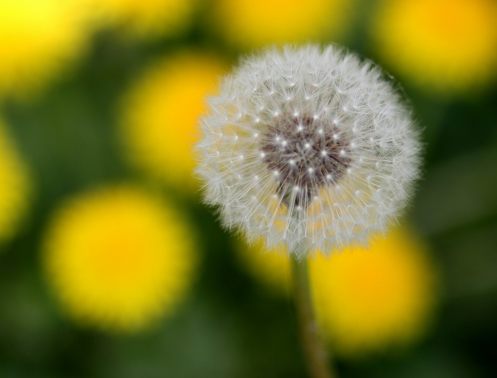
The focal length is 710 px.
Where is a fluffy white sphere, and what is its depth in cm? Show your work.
Position in the image: (307, 149)
Edges: (202, 135), (417, 165)
Span in pixels = √((417 - 202)² + (165 - 135)²) = 217 px
Physical span ≈ 4.4 cm
Distance = focal length × physical span / span in pixels = 710 × 4.4 / 217 = 14.4 cm
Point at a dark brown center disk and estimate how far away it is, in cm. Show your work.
Position in the image: (304, 157)
Edges: (299, 118), (306, 206)
Span in pixels = √((306 - 299)² + (206 - 118)²) = 88 px
Physical span ≈ 1.8 cm
Distance = focal length × physical span / span in pixels = 710 × 1.8 / 88 = 14.5 cm
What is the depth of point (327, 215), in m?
0.145
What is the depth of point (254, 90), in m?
0.146
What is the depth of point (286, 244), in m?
0.139
